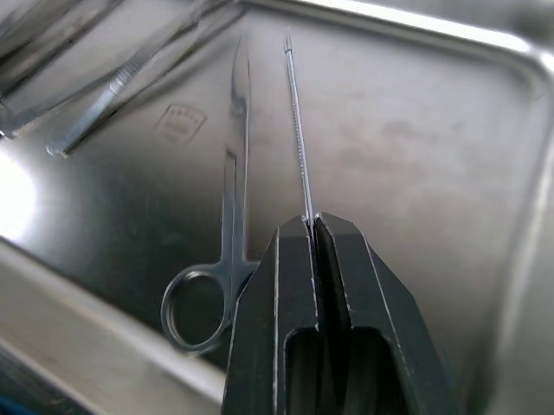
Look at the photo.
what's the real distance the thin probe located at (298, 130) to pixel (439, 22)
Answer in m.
0.082 meters

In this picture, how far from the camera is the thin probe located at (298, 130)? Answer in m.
0.132 meters

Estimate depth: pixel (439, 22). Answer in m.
0.147 meters

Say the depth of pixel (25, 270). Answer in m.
0.116 meters

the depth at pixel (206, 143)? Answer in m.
0.134 meters

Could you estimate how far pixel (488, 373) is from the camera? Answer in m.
0.088 meters

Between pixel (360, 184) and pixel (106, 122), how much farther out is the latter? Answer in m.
0.028 meters

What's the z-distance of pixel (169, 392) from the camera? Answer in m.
0.093 meters

